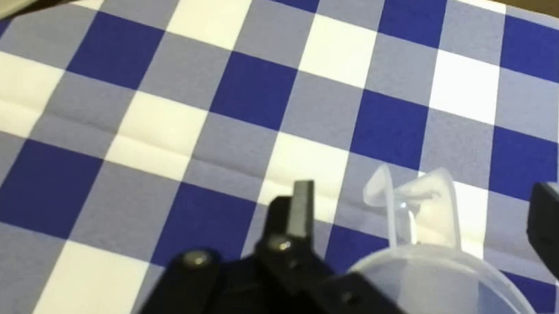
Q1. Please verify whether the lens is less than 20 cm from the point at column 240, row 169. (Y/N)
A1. N

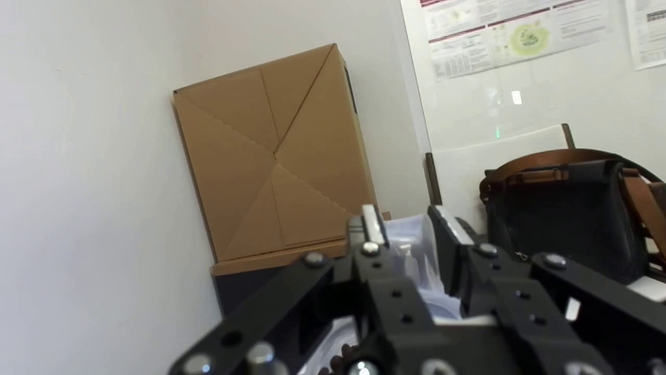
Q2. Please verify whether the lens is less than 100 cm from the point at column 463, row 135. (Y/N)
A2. N

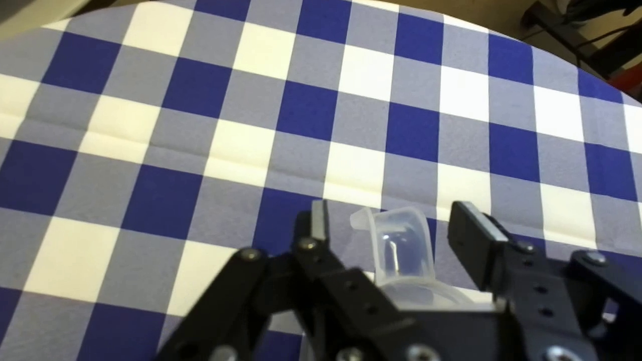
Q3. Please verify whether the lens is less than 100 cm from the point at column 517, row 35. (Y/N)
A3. N

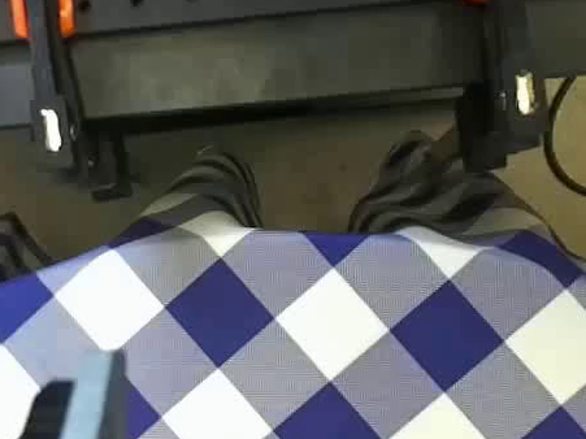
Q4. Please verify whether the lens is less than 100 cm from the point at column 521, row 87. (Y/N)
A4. Y

